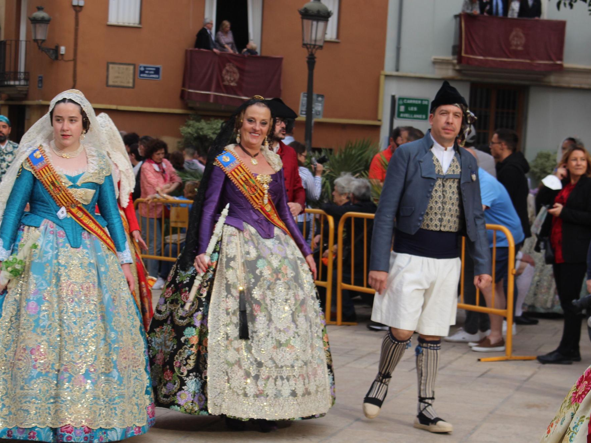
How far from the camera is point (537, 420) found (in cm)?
597

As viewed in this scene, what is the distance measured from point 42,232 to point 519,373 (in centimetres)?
426

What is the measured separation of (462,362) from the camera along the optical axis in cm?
778

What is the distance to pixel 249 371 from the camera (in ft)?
16.6

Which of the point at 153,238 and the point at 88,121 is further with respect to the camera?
the point at 153,238

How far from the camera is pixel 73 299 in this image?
474 cm

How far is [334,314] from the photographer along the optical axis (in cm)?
969

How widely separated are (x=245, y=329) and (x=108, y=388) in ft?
2.73

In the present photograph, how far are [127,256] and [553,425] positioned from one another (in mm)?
2837

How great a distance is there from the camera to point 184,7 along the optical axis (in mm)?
21229

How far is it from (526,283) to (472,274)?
1.03 meters

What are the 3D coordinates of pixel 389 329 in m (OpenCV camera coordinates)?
(0.58, 0.67, 5.58)

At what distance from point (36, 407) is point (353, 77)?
18.2 metres

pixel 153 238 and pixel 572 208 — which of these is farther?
pixel 153 238

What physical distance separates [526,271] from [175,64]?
1377 centimetres

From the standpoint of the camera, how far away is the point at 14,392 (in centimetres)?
456

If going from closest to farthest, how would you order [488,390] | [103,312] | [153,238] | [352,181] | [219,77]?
[103,312]
[488,390]
[352,181]
[153,238]
[219,77]

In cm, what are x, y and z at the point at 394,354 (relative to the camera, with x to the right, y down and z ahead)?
(60, 81, 552)

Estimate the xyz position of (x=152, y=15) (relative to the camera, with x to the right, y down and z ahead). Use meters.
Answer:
(-3.32, -4.77, 21.00)

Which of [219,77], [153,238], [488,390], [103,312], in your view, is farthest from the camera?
[219,77]

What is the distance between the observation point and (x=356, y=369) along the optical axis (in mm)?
7320

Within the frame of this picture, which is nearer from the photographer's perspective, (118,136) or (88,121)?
(88,121)

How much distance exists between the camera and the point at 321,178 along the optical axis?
10.5 meters
